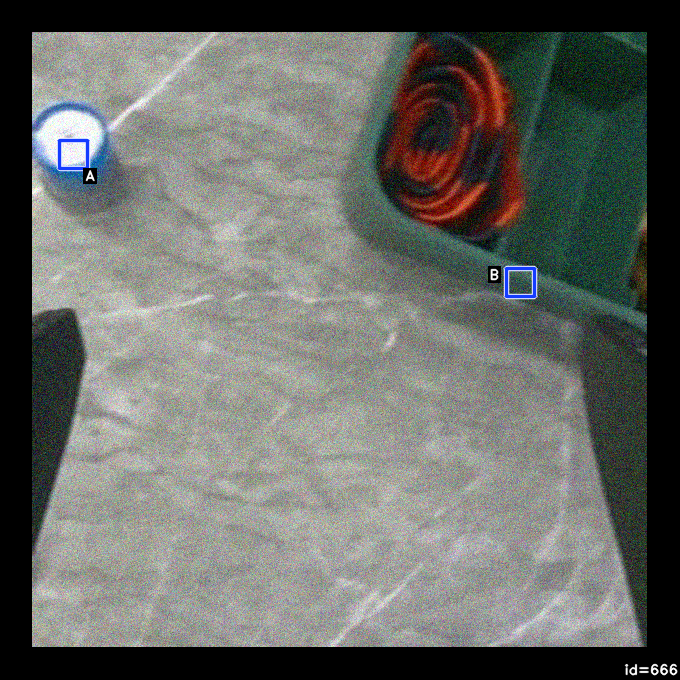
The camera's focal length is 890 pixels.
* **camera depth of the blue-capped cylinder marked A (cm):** 31.7
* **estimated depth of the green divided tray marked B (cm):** 34.9
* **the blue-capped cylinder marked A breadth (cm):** 2.7
